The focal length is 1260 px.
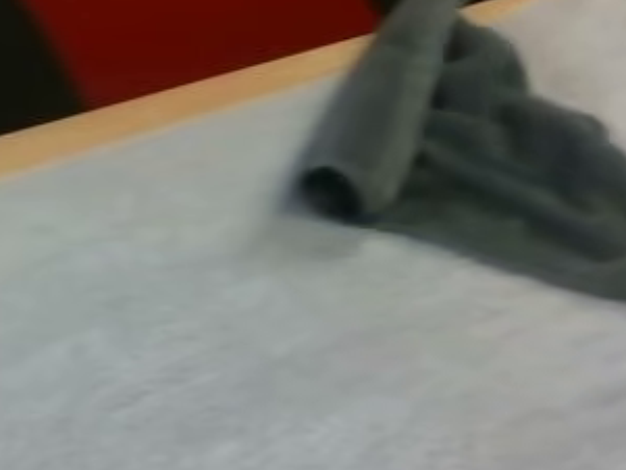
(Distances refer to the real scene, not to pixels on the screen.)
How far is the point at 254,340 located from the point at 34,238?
12.0 cm

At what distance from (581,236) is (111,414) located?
9.39 inches

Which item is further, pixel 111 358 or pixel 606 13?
pixel 606 13

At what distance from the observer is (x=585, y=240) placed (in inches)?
23.48

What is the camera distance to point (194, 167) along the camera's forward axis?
62.5 centimetres

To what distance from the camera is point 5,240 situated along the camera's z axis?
57.7 centimetres

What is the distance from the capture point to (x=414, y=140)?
0.643 metres

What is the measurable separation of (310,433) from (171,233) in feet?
0.443

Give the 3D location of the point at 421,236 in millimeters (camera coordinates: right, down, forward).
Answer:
(51, 1, 595)

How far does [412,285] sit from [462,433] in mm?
86

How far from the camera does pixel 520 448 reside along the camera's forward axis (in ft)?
1.631

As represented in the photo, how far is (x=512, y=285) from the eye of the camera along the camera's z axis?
0.568m

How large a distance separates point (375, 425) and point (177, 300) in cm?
10.8

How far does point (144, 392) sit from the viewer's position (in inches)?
20.10

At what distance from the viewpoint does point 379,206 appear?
0.604 metres

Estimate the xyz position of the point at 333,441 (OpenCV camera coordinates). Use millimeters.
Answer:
(8, 81, 496)

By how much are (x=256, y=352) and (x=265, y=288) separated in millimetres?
41

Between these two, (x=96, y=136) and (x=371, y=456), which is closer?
(x=371, y=456)

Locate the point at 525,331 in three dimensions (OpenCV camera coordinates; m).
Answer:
(0.091, 0.042, 0.547)

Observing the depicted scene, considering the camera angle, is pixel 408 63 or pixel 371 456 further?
pixel 408 63

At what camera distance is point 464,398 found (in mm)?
517
